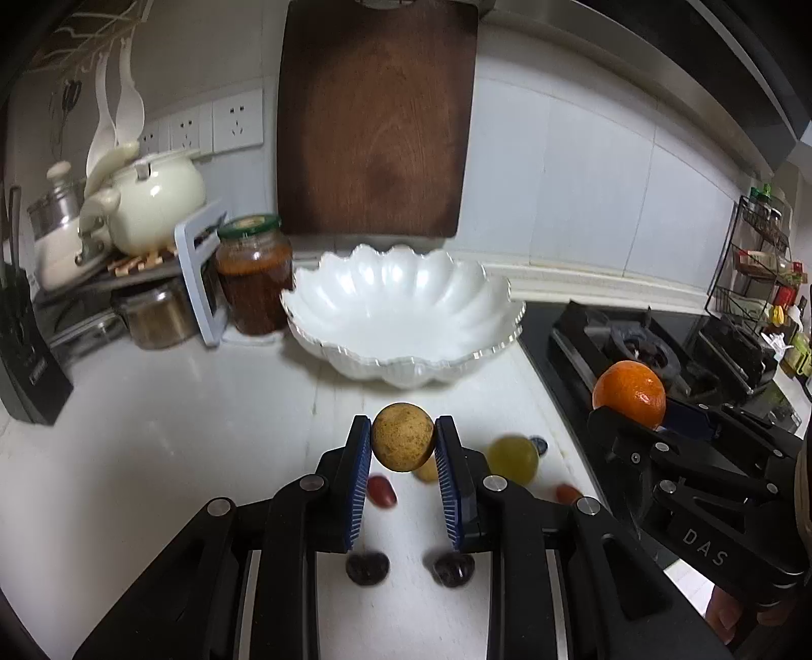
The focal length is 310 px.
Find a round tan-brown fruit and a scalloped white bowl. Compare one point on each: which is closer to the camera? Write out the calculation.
Round tan-brown fruit: pixel (403, 436), depth ≈ 11.0 cm
Scalloped white bowl: pixel (354, 284), depth ≈ 44.6 cm
Depths: 11.0 < 44.6
Answer: round tan-brown fruit
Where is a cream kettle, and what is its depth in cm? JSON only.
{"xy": [151, 198], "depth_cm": 25.4}
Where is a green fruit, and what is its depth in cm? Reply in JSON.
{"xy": [513, 459], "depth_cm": 21.5}
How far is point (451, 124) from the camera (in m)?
0.347
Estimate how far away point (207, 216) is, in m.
0.315
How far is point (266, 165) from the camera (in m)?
0.381
